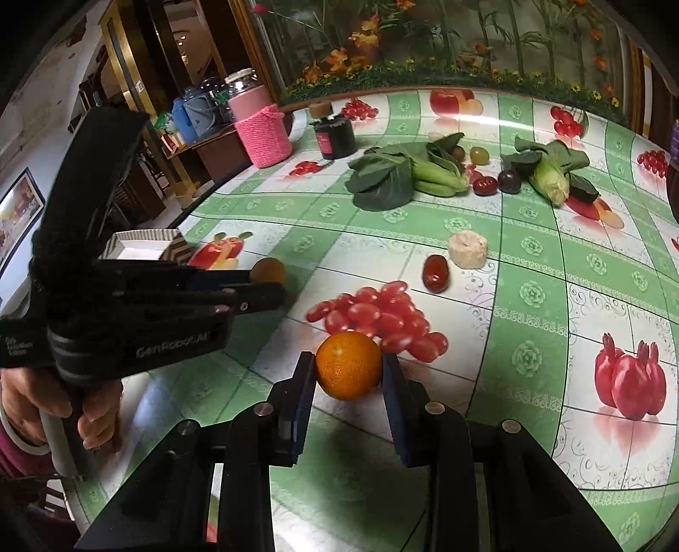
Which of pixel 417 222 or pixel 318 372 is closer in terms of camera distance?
pixel 318 372

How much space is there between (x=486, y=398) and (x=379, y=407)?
2.30 inches

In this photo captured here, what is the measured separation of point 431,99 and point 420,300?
0.377 m

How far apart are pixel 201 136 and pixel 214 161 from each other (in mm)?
195

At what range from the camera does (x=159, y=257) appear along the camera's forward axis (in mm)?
228

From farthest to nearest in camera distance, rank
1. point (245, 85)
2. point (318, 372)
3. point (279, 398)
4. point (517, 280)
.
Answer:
point (245, 85) > point (517, 280) > point (318, 372) > point (279, 398)

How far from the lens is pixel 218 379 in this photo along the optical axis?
16.2 cm

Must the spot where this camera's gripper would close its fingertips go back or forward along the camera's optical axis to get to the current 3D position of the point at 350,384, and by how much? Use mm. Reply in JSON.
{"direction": "back", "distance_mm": 26}

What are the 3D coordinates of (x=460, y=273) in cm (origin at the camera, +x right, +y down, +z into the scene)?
(8.0, -1.3, 17.0)

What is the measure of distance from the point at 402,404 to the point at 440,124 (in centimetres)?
43.0

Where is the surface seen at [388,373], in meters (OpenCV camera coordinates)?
(0.017, 0.032, 0.099)

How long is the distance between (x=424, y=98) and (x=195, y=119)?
1429mm

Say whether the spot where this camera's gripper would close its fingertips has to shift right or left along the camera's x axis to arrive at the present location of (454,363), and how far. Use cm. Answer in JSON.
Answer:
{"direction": "right", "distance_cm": 5.9}

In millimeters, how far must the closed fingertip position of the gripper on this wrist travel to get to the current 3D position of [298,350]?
47

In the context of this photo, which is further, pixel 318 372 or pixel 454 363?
pixel 454 363

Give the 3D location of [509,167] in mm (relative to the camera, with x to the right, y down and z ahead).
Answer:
(172, -132, 214)

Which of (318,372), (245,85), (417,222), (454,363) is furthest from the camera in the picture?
(245,85)

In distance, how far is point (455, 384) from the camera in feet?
0.414

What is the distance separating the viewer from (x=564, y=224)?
0.576 ft

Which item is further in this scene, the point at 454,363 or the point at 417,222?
the point at 417,222

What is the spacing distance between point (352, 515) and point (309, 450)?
0.043m

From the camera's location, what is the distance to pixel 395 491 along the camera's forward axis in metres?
0.099

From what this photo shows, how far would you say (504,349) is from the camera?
12.9cm

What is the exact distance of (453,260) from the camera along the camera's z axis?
0.174 meters

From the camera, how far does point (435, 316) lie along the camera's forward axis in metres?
0.155

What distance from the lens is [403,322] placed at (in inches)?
6.23

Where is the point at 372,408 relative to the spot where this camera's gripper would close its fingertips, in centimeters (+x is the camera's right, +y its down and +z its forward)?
(1.3, 2.6, 0.1)
